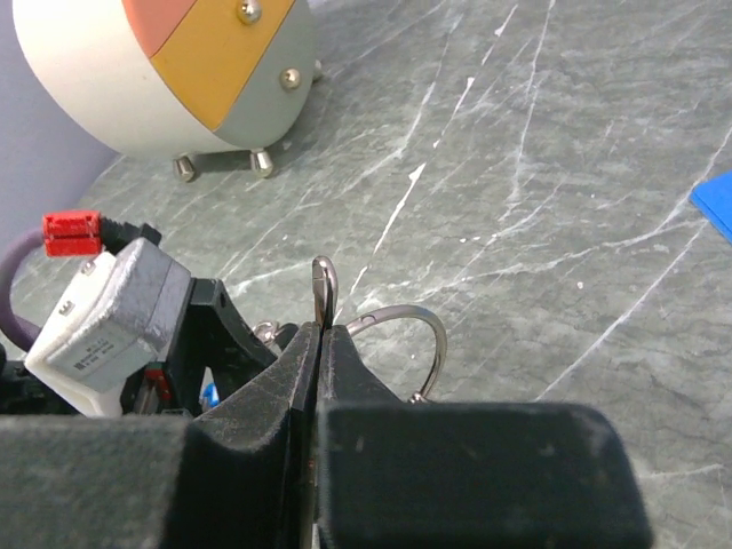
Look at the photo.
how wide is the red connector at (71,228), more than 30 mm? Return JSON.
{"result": false}
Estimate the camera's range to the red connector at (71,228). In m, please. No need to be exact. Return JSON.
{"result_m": 0.18}
